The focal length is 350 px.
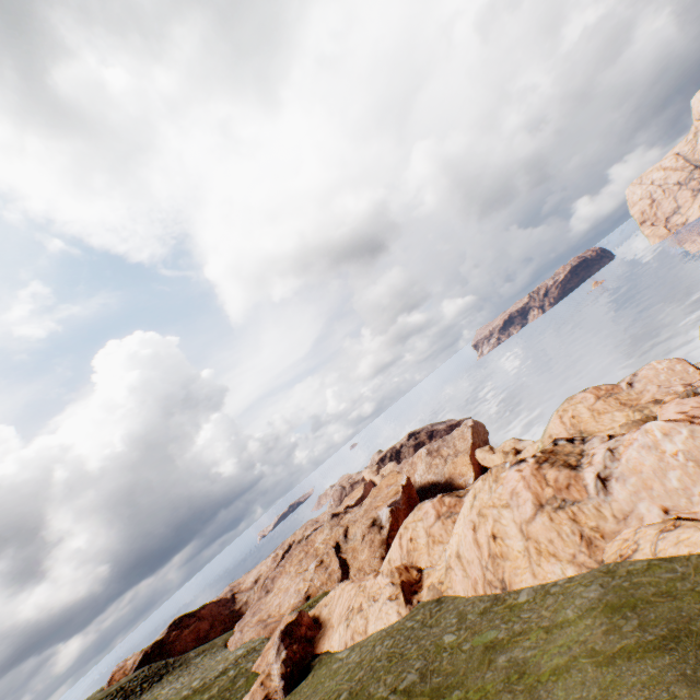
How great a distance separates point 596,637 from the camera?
1255 cm

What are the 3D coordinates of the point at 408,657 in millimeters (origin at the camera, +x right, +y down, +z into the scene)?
(3164, 16645, 18922)

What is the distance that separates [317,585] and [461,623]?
1462 inches

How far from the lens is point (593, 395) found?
44.0m

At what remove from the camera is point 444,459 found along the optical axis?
7825cm

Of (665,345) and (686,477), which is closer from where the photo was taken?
(686,477)

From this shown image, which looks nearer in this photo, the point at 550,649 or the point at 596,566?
the point at 550,649

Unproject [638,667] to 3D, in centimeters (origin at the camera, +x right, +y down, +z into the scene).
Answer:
(834, 920, 1013)

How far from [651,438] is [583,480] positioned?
14.2 ft

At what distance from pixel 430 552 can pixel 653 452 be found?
2160 centimetres

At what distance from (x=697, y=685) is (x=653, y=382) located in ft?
139

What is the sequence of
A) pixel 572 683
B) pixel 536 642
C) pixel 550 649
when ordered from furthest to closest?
pixel 536 642 → pixel 550 649 → pixel 572 683

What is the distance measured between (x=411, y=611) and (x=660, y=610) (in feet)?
57.7

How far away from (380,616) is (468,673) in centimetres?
1419

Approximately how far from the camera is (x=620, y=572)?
53.0ft

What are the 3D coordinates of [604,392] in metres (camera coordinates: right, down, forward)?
(31.58, 5.23, 43.47)

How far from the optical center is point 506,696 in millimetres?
12852

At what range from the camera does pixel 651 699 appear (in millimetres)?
8789

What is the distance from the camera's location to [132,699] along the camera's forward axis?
46406 millimetres

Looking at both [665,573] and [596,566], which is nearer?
[665,573]

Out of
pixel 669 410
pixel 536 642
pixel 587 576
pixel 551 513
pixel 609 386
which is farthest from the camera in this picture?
pixel 609 386

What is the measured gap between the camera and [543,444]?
4622 cm

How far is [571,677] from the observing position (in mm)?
11500
